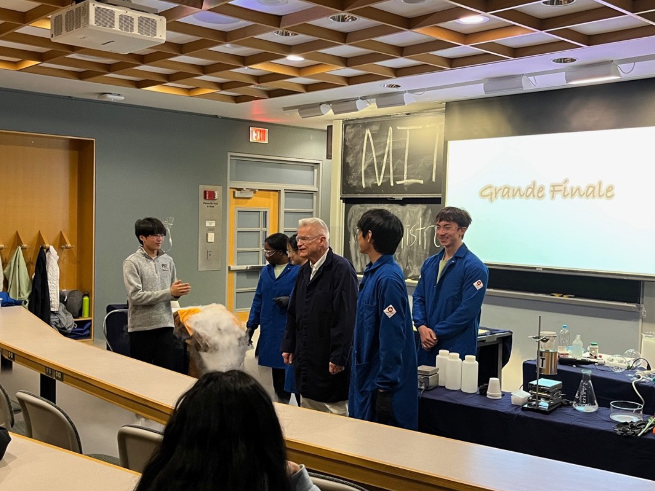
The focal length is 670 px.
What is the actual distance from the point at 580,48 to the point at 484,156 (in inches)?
79.8

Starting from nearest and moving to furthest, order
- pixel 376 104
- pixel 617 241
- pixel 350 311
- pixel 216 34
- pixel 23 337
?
pixel 350 311 < pixel 23 337 < pixel 216 34 < pixel 617 241 < pixel 376 104

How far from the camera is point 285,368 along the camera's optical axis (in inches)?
181

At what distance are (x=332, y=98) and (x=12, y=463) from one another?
18.8ft

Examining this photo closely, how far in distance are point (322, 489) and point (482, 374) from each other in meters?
3.32

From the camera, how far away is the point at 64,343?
3.85 m

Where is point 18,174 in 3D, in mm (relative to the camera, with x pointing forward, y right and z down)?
(7324, -3402, -784)

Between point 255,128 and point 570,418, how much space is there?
6864mm

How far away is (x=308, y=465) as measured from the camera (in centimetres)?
219

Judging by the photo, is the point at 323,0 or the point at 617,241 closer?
the point at 323,0

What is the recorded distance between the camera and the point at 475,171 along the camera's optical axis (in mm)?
6907

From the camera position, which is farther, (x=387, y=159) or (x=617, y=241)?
(x=387, y=159)

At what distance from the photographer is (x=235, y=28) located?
15.7 feet

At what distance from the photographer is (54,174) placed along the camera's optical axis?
7.62 m

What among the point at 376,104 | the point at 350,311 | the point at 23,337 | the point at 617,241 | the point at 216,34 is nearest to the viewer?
the point at 350,311

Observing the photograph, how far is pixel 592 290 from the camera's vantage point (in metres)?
6.18

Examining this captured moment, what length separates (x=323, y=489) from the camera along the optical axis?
1725 millimetres

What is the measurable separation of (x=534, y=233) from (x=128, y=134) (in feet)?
15.7

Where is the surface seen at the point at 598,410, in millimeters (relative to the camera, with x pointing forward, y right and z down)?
(3109, 1261, 769)

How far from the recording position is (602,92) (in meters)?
5.99

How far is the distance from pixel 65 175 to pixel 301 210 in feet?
11.3

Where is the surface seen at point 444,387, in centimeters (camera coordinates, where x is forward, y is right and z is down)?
(353, 62, 75)

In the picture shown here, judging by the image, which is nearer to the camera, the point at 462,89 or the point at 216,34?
the point at 216,34
